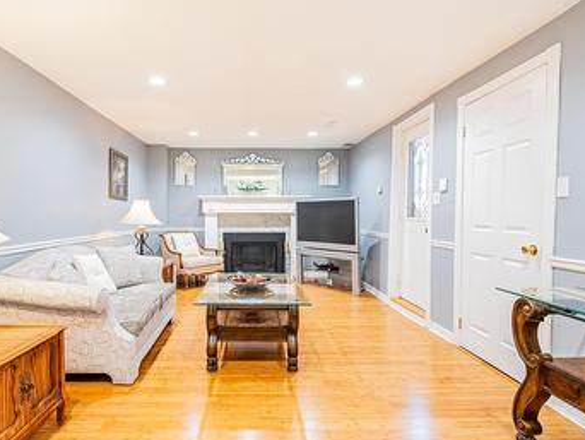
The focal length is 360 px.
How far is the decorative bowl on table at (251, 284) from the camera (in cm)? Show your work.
Edge pixels: (229, 279), (268, 280)
Real size ~ 33.1 cm
Size in pixels = sqrt((268 - 229)**2 + (280 - 279)**2) = 39 px
Distance = focal length * real size / size in pixels = 360 * 33.1 / 39 = 305.5 cm
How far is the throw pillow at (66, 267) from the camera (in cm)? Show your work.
Edge pixels: (48, 278), (84, 278)
Real size ~ 26.1 cm
Size in pixels = 84 - 48 = 36 px
Distance = focal length * real size / size in pixels = 360 * 26.1 / 36 = 261.0 cm
